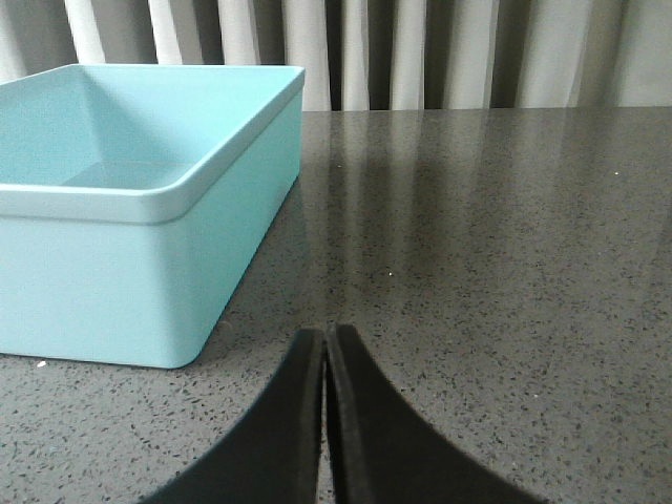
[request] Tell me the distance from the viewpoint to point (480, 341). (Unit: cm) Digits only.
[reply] 28.2
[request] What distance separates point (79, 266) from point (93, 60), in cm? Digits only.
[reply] 59.4
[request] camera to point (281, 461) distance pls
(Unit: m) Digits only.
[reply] 0.067
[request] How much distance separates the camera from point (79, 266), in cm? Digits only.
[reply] 22.9
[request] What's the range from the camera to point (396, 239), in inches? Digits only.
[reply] 15.3
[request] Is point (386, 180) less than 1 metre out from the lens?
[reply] Yes.
